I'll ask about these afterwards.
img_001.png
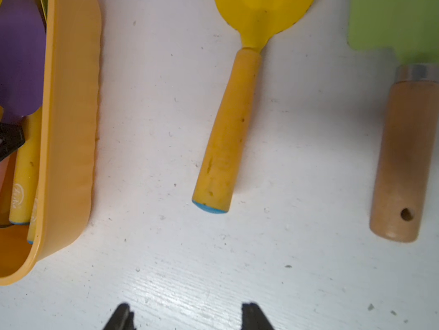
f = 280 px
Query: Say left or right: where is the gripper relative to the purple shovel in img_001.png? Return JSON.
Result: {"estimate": "right"}
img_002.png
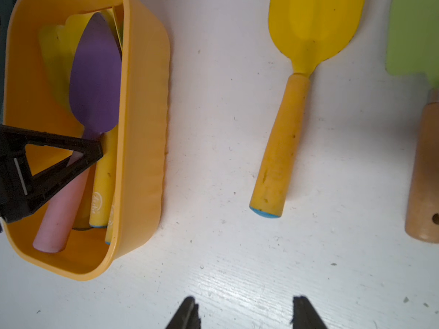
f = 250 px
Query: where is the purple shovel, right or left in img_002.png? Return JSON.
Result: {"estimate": "left"}
